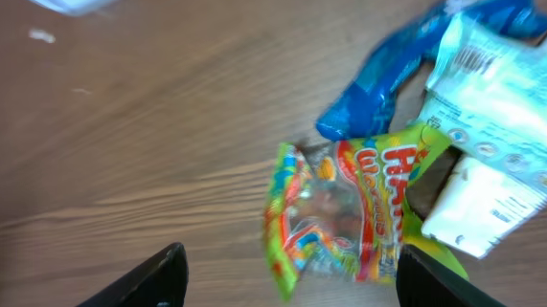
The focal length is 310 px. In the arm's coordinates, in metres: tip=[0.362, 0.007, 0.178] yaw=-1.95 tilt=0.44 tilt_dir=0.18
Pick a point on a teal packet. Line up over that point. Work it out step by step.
Teal packet: at (513, 104)
Where the gripper would land: (339, 180)
Error right in the image ≈ 0.108 m
Error up in the image ≈ 0.057 m
Image right, in the arm's axes = (cos(yaw), sin(yaw)) = (cos(-1.95), sin(-1.95)) = (-0.370, -0.929)
Image up, in the arm's axes = (-sin(yaw), cos(yaw)) = (0.929, -0.370)
Move = error right × image right + error up × image up = 0.108 × (-0.370, -0.929) + 0.057 × (0.929, -0.370) = (0.013, -0.121) m
Target = tip + move = (0.362, 0.007) + (0.013, -0.121) = (0.375, -0.114) m
Distance to move = √(0.013² + (-0.121)²) = 0.122 m
Lined up already (within 0.02 m)? 0.122 ≥ 0.02, so no
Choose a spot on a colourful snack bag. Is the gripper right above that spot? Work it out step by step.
Colourful snack bag: at (341, 221)
Where the gripper would land: (339, 180)
Error right in the image ≈ 0.002 m
Error up in the image ≈ -0.035 m
Image right, in the arm's axes = (cos(yaw), sin(yaw)) = (cos(-1.95), sin(-1.95)) = (-0.370, -0.929)
Image up, in the arm's axes = (-sin(yaw), cos(yaw)) = (0.929, -0.370)
Move = error right × image right + error up × image up = 0.002 × (-0.370, -0.929) + (-0.035) × (0.929, -0.370) = (-0.033, 0.011) m
Target = tip + move = (0.362, 0.007) + (-0.033, 0.011) = (0.329, 0.018) m
Distance to move = √((-0.033)² + 0.011²) = 0.035 m
Lined up (within 0.02 m)? 0.035 ≥ 0.02, so no
